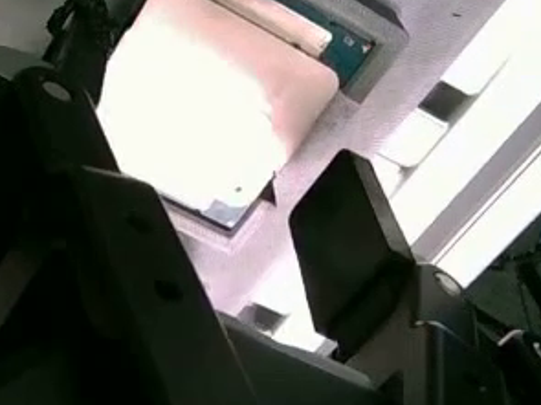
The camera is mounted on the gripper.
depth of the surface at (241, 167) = 0.156 meters
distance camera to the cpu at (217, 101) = 0.146 meters
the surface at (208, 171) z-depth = 0.156 meters
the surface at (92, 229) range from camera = 0.083 meters
